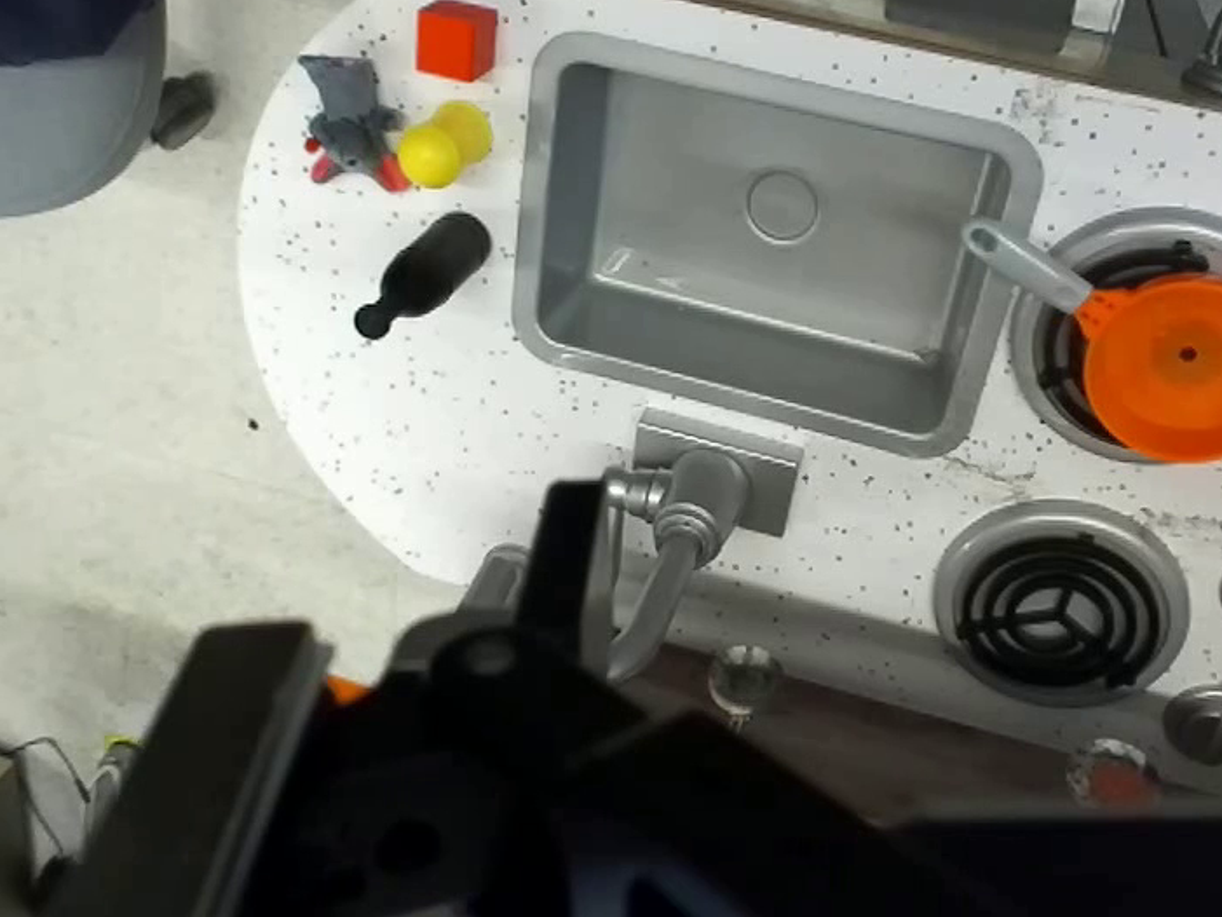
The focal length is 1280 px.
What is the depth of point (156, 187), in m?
1.348
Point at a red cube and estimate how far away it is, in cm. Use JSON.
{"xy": [459, 40], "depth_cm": 59.8}
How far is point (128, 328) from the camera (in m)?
1.442
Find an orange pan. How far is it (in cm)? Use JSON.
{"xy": [1188, 366], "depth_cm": 59.3}
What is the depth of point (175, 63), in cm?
126.9
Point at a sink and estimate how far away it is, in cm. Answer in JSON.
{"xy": [783, 206], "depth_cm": 70.0}
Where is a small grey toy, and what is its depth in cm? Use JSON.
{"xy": [344, 121], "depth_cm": 63.1}
